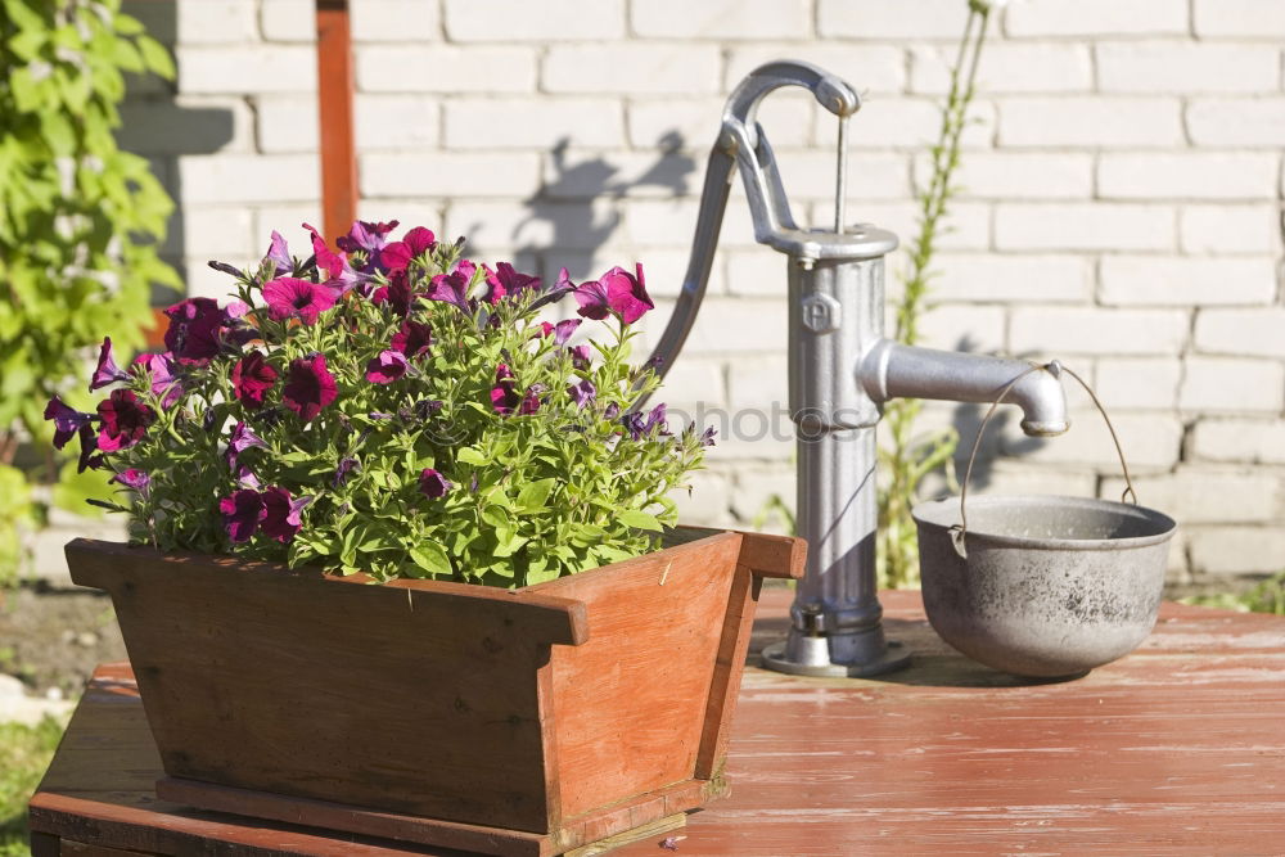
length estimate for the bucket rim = 1 ft
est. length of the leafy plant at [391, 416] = 2 ft
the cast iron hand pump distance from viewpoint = 8 ft
